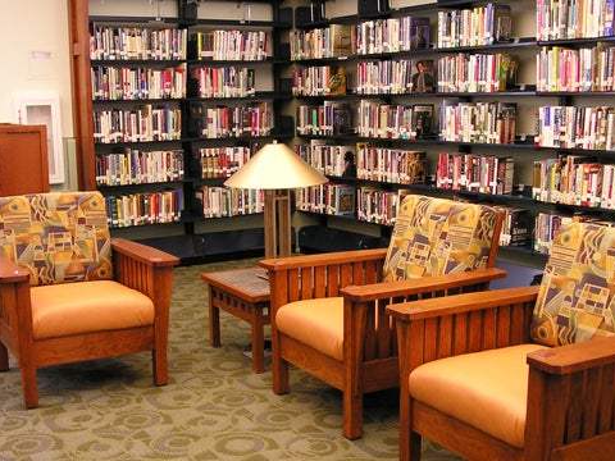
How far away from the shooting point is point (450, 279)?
339cm

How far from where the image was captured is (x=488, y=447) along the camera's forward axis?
8.48 ft

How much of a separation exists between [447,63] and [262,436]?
3437 millimetres

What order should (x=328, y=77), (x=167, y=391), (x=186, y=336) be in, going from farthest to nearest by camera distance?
(x=328, y=77) → (x=186, y=336) → (x=167, y=391)

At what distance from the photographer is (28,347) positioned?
12.3ft

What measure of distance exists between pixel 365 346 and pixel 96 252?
1.79m

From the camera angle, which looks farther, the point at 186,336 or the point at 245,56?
the point at 245,56

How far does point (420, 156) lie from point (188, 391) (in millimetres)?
3053

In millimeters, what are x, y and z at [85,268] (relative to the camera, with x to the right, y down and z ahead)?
(-1179, 201, 4410)

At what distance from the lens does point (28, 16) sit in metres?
6.66

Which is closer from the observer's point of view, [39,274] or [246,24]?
[39,274]

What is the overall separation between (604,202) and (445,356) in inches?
92.1

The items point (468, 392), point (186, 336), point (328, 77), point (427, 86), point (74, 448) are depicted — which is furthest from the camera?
point (328, 77)

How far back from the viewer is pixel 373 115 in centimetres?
676

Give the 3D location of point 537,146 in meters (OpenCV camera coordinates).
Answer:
(1.48, -0.54, 5.27)

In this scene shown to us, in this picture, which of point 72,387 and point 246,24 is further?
point 246,24

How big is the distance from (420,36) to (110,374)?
3455 mm

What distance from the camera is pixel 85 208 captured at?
14.6 ft

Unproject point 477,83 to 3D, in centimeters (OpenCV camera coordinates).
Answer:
(118, -102, 570)

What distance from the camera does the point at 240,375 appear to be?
425cm

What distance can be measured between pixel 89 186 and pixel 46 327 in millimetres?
3130

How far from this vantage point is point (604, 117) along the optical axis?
15.8 ft

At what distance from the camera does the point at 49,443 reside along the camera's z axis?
3.43 m
